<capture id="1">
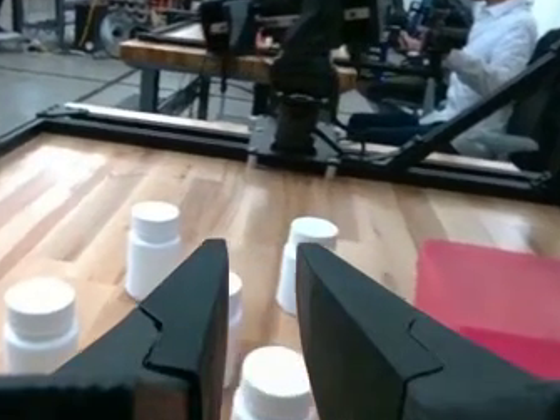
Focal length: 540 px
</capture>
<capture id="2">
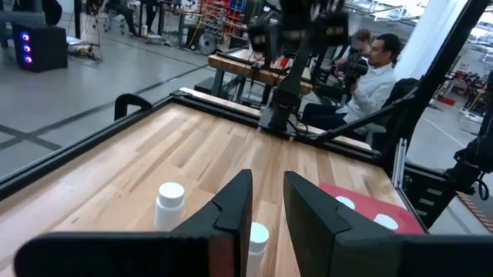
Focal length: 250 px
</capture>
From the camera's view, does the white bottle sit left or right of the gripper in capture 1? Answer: left
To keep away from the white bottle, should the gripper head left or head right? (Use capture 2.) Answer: right
